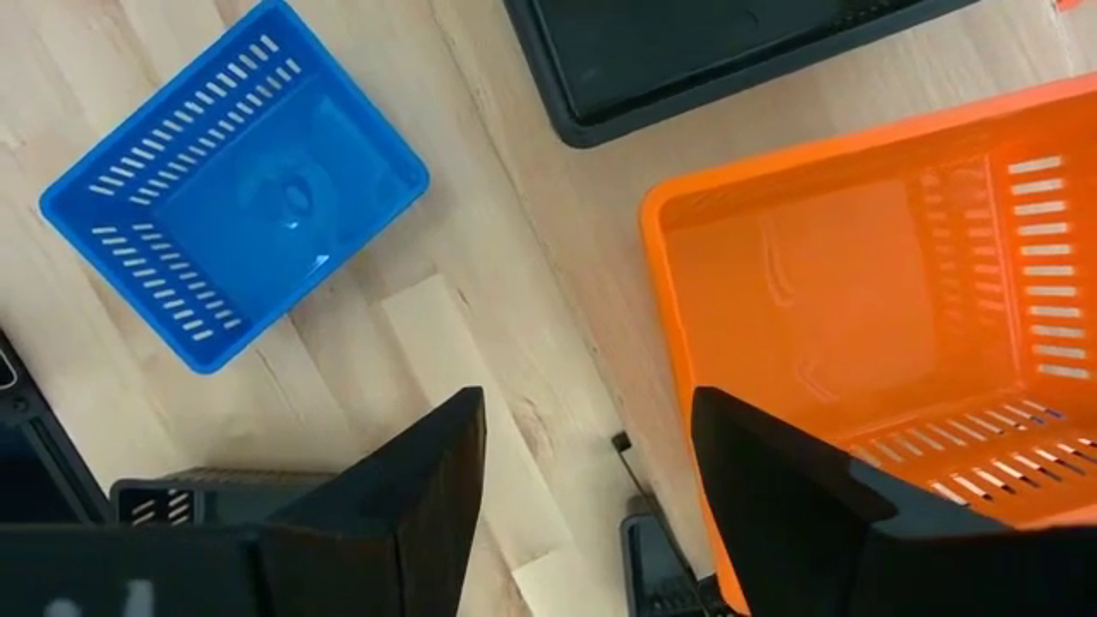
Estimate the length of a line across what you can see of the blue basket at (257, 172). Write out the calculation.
True size ≈ 15.1 cm
Edges: (120, 292), (356, 85)
Size in the image = √((356 − 120)² + (292 − 85)²) = 314 px
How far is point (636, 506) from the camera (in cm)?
35.2
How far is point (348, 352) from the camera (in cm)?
33.2
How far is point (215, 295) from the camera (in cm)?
31.7
